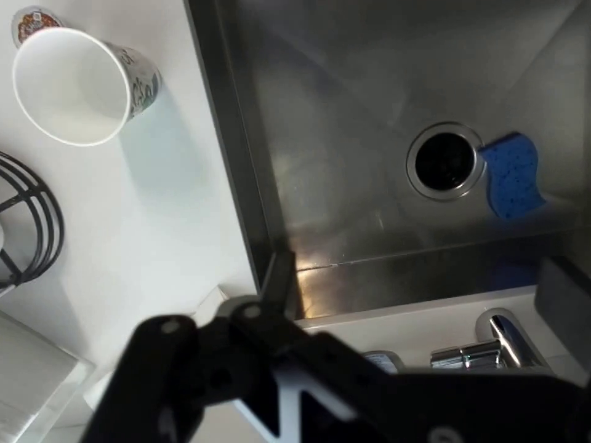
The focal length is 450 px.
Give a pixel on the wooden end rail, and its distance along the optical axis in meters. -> I can't find the wooden end rail in this picture.
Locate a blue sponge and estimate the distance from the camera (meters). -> 513,175, 0.63 metres
